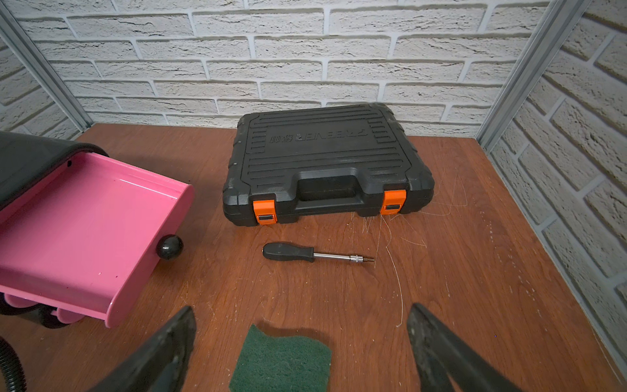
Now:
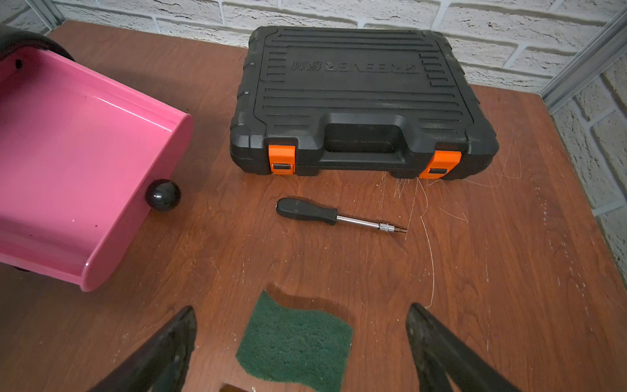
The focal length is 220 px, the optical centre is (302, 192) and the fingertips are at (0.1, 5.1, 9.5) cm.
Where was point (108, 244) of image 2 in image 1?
[126, 287]
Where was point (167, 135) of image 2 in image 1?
[173, 202]
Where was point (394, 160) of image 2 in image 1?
[355, 202]
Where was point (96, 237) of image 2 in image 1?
[116, 285]
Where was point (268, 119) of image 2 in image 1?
[252, 181]
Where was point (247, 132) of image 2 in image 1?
[235, 193]
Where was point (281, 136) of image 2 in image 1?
[262, 193]
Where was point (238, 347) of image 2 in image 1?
[231, 379]
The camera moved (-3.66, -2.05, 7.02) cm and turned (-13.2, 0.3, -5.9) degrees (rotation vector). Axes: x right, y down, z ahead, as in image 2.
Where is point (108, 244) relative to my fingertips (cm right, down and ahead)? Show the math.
Match in image 1: (126, 287)
Lens distortion: small, but non-square pixels can throw off triangulation
Estimated depth ≈ 18.7 cm
Right of the camera ≈ -16.5 cm
Down from the camera ≈ 4.1 cm
Offset = (right, down, depth) − fingertips = (-16.5, 4.1, 18.7) − (0.1, 5.1, 9.5) = (-16.6, -1.0, 9.2) cm
Would closing now pinch that exact spot? no
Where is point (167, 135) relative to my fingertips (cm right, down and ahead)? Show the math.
Match in image 1: (173, 202)
Lens distortion: small
Without the rotation = (173, 202) rotated by (13.2, -0.3, 5.9) degrees = (171, 137)
Disparity in x = 171 − 167 = 4 px, too small to triangulate
Estimated depth ≈ 25.2 cm
Right of the camera ≈ -15.5 cm
Down from the camera ≈ -6.1 cm
Offset = (right, down, depth) − fingertips = (-15.5, -6.1, 25.2) − (0.1, 5.1, 9.5) = (-15.6, -11.2, 15.7) cm
Would closing now pinch that exact spot? no
